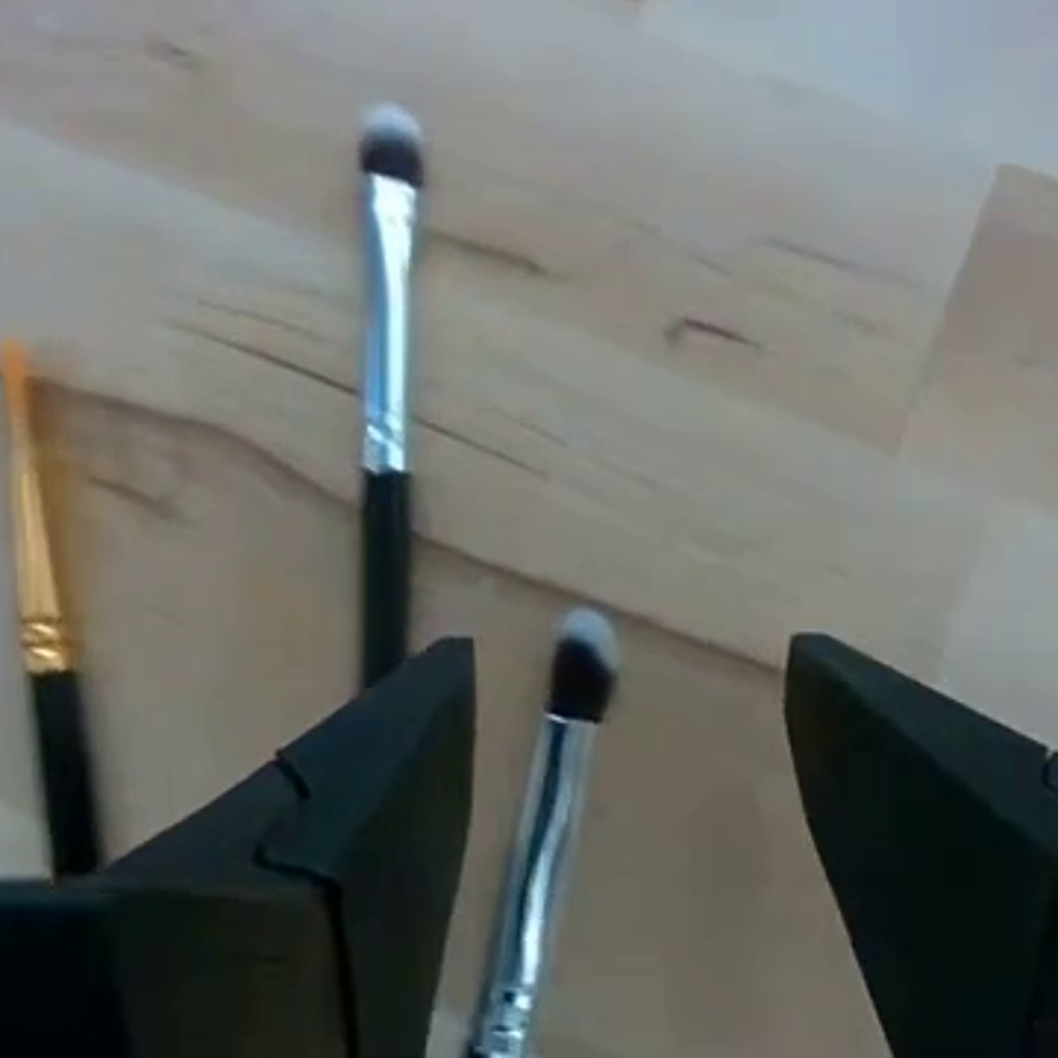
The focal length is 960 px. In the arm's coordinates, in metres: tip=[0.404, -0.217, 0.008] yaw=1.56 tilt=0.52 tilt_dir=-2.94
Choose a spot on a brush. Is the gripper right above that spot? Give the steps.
Brush: pixel (583, 677)
Spot straight below the gripper: (656, 680)
Gap right in the picture ≈ -0.009 m
Gap up in the picture ≈ 0.000 m
Picture right, in the arm's axes = (cos(yaw), sin(yaw)) = (cos(1.56), sin(1.56)) = (0.011, 1.000)
Picture up, in the arm's axes = (-sin(yaw), cos(yaw)) = (-1.000, 0.011)
Move = gap right · picture right + gap up · picture up = -0.009 · (0.011, 1.000) + 0.000 · (-1.000, 0.011) = (0.000, -0.009) m
Target = tip + move = (0.404, -0.217) + (0.000, -0.009) = (0.404, -0.226) m
Length of the move = √(0.000² + (-0.009)²) = 0.009 m
Lined up (within 0.02 m)? 0.009 < 0.02, so yes
